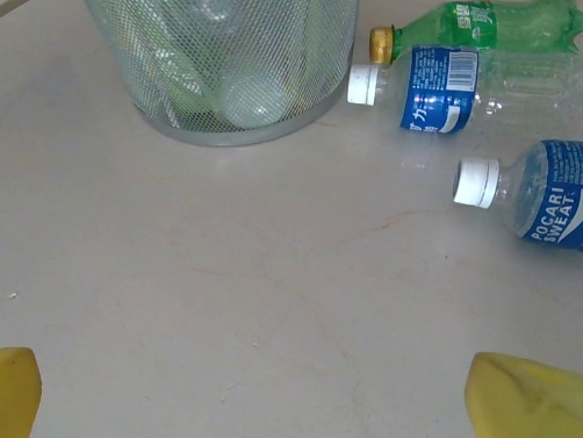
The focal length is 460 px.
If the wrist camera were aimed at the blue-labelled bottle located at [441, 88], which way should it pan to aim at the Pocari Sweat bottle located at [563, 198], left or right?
Right
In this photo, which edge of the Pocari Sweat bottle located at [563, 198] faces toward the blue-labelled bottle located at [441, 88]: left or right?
Left
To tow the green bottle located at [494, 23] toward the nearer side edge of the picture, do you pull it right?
Yes
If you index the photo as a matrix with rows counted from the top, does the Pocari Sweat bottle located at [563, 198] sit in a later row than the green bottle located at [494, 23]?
Yes
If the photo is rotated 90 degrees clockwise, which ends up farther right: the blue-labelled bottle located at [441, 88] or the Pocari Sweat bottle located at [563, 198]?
The blue-labelled bottle
